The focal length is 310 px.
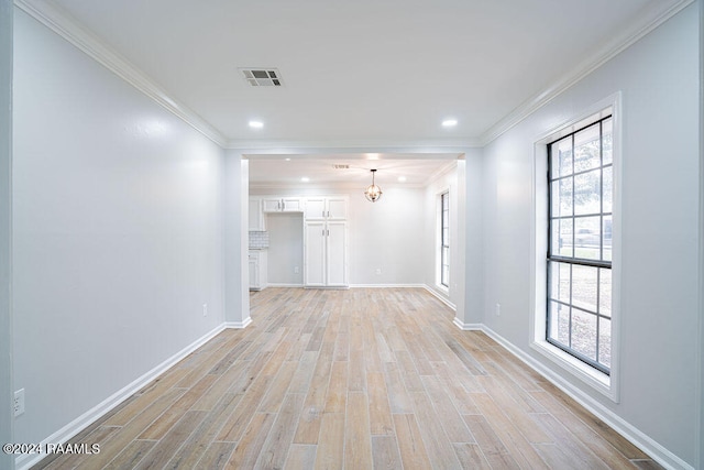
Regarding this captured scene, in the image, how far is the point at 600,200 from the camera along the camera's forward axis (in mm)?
2336

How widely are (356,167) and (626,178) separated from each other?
427cm

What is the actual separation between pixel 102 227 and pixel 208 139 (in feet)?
6.41

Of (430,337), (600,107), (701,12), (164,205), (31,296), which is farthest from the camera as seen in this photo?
(430,337)

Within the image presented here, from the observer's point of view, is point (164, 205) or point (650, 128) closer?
point (650, 128)

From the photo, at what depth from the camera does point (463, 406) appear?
2289 mm

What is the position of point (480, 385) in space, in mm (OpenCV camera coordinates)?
(1063, 1251, 2609)

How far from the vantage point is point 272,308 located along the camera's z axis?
5438mm

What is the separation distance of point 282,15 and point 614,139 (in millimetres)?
2218

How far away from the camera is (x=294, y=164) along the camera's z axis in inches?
216

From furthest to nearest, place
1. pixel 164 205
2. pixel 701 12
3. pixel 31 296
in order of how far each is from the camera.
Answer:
pixel 164 205, pixel 31 296, pixel 701 12

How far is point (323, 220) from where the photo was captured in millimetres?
7246

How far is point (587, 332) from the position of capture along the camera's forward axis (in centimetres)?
248

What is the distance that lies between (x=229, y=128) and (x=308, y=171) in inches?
93.0

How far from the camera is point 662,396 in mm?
1703

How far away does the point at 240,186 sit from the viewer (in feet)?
13.9

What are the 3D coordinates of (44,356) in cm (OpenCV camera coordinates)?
(-169, 67, 173)

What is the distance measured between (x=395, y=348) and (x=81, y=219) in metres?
2.97

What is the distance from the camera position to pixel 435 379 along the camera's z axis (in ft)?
8.95

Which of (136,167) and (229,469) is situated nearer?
(229,469)

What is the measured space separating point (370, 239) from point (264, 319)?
3.56 meters

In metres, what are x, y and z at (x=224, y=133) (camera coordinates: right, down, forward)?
(-1.61, -1.28, 3.99)

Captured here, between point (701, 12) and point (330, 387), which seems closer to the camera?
point (701, 12)
